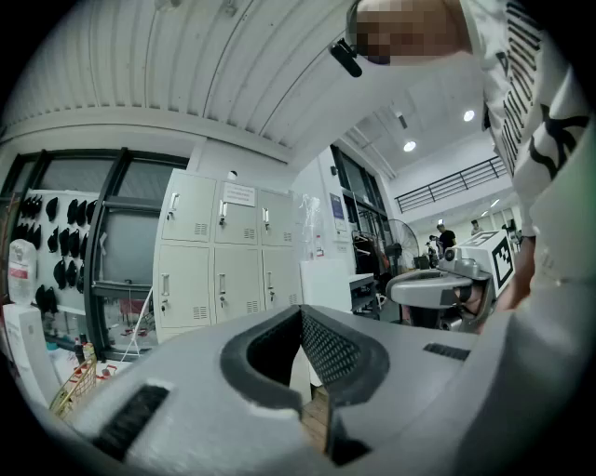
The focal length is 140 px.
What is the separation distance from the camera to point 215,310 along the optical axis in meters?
0.632

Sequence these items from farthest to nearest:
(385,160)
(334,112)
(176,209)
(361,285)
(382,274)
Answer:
(385,160) → (382,274) → (361,285) → (334,112) → (176,209)

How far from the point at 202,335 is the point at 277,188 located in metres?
1.747

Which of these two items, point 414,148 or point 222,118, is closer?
point 222,118

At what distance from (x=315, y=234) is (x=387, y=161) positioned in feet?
19.119

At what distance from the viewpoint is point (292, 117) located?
4.412ft

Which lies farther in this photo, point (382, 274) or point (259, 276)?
point (382, 274)

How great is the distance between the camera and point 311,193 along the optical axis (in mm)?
2002

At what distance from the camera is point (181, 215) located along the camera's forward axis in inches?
25.15

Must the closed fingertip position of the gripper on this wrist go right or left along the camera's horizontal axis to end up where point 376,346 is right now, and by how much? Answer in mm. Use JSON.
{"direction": "right", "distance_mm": 26}

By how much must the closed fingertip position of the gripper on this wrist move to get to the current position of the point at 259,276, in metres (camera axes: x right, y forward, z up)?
(-0.245, 0.718, -0.190)

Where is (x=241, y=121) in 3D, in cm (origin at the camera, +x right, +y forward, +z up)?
(-65.8, 129.9, 135.5)

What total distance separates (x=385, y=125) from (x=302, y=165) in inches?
155.52

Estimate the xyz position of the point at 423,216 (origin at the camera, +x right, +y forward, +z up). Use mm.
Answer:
(4995, 4496, 838)

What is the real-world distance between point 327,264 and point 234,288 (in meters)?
0.721

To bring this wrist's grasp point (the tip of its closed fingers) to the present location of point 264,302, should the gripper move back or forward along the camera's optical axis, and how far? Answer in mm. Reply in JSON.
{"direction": "forward", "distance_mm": 687}

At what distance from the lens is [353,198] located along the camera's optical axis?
3274mm

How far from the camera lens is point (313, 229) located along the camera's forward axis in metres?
1.320

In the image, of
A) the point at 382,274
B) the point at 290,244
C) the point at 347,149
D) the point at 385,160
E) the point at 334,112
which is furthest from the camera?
the point at 385,160

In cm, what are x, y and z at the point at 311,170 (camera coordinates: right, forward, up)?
(21.9, 216.6, 109.1)

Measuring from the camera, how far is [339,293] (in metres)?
1.137

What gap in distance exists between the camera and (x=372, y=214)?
3971 millimetres

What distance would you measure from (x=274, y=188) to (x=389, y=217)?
4870 millimetres

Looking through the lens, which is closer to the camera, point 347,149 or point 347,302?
point 347,302

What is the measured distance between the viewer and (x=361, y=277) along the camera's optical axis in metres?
1.581

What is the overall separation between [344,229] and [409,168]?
545.2cm

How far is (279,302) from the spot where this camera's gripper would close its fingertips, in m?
0.846
